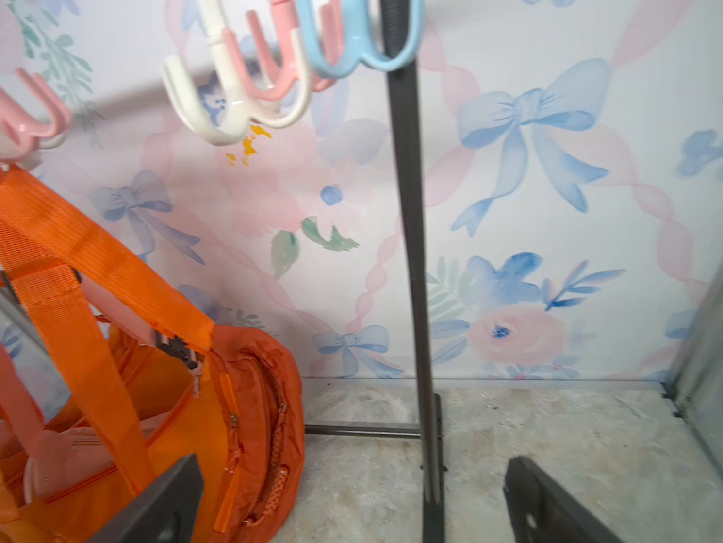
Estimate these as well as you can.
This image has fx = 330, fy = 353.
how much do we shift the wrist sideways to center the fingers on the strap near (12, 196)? left 25.8 cm
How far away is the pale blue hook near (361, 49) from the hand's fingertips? 16.9 cm
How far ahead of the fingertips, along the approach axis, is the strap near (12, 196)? 17.9 cm
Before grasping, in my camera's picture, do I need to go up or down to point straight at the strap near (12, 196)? up
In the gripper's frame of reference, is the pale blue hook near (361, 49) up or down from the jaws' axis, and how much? up 11.4 cm
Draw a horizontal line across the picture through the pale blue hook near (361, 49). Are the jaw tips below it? yes
